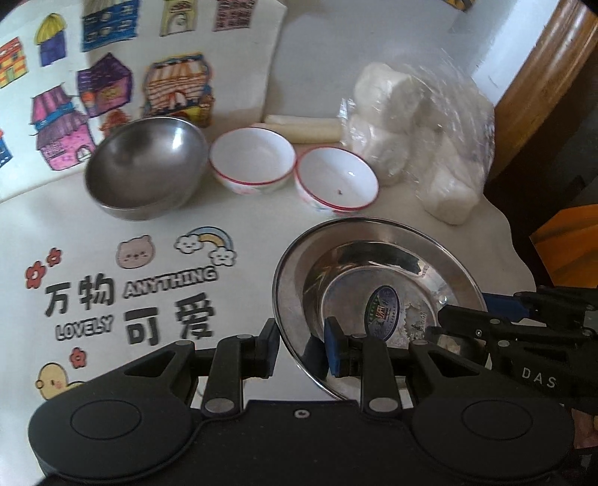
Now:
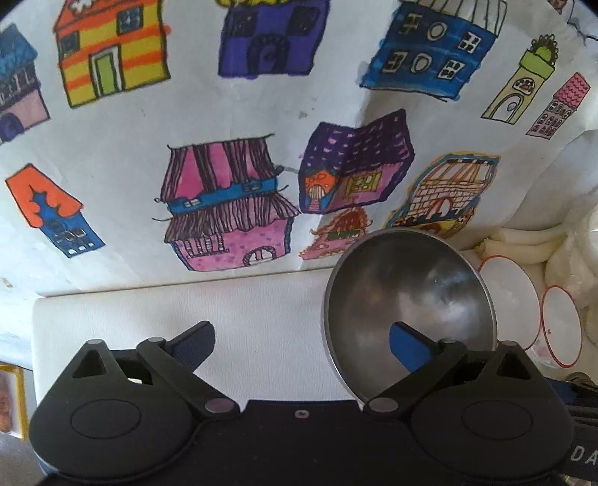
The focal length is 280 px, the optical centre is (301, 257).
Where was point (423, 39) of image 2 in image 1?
[102, 22]
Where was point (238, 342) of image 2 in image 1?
[67, 203]
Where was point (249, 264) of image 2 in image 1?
[80, 160]
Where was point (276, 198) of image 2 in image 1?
[75, 112]
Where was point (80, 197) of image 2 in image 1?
[2, 129]
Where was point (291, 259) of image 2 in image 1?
hidden
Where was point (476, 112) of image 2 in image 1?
[155, 35]
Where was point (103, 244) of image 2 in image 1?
[11, 156]
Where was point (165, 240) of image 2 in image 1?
[37, 148]
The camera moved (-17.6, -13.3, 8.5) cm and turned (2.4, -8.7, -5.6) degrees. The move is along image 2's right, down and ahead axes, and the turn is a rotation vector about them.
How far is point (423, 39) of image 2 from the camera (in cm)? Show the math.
Match in image 1: (102, 22)
Lens distortion: too large to triangulate
Depth by eye: about 7.2 cm
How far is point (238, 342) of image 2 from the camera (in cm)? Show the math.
Match in image 1: (67, 203)
Lens distortion: too large to triangulate
Depth by eye: about 18.2 cm
